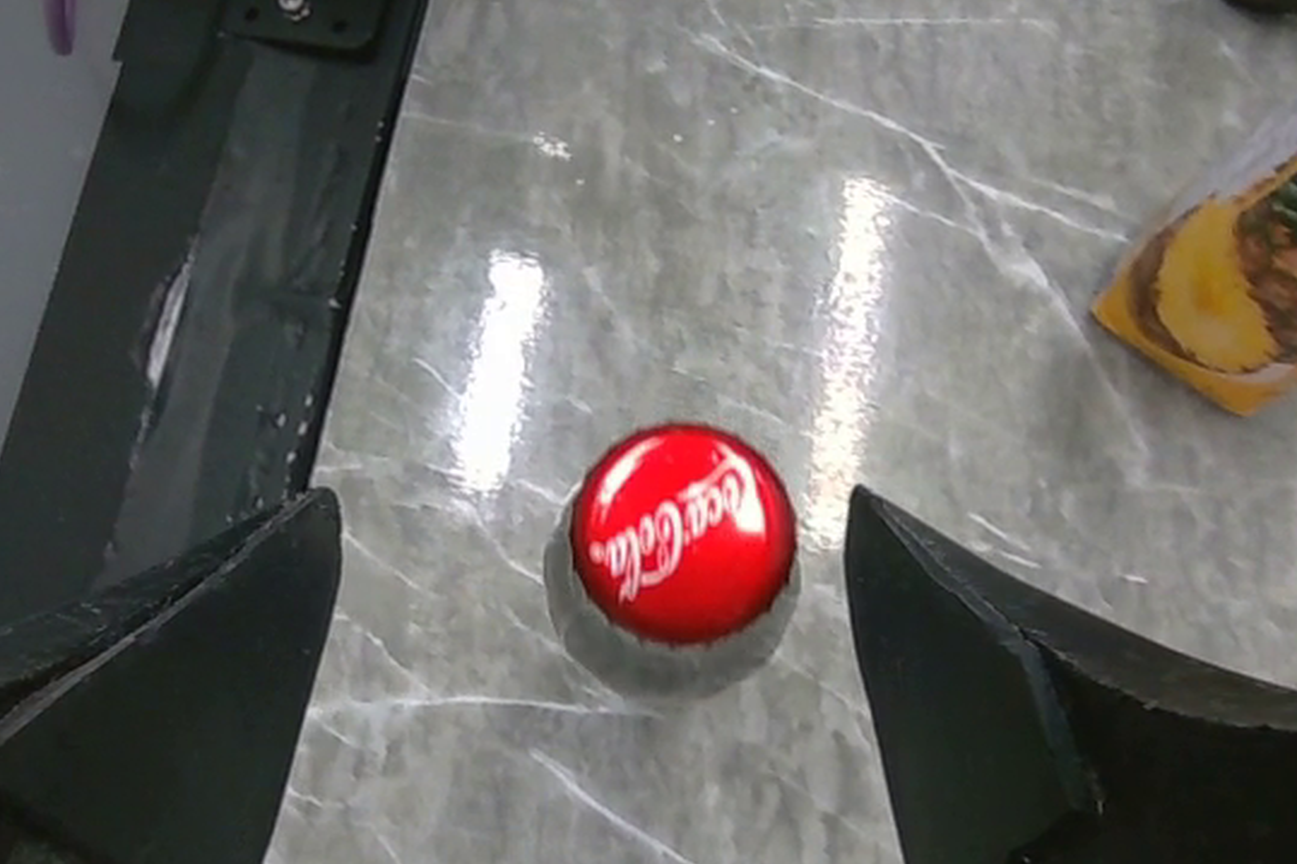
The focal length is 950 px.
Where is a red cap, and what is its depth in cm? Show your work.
Position in the image: (684, 511)
Opposite edges: (571, 534), (795, 534)
Size in the image = 795 - 571 = 224 px
True size: about 2.7 cm
Distance = focal length * true size / size in the image = 950 * 2.7 / 224 = 11.5 cm
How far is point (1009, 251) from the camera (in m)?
0.373
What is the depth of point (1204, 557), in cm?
34.3
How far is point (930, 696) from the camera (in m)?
0.105
